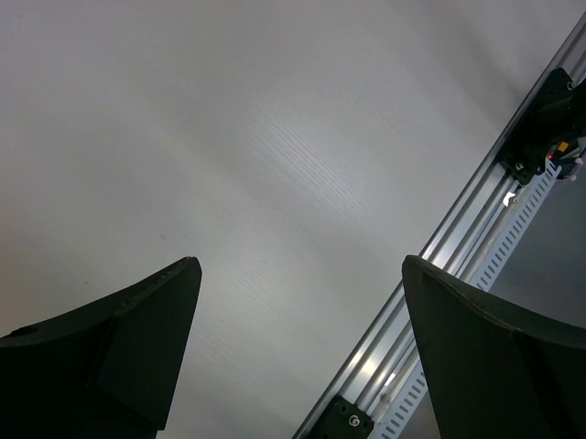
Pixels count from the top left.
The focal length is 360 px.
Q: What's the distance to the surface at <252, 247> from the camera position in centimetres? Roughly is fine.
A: 41 cm.
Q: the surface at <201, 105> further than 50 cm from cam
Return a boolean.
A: False
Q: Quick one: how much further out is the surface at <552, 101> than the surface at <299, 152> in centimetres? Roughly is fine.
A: 13 cm.
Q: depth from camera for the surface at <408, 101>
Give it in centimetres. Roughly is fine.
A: 48 cm.
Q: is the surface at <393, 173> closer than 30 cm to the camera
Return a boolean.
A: False
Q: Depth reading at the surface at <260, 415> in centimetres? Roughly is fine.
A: 42 cm.
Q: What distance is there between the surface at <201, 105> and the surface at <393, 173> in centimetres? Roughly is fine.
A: 26 cm.
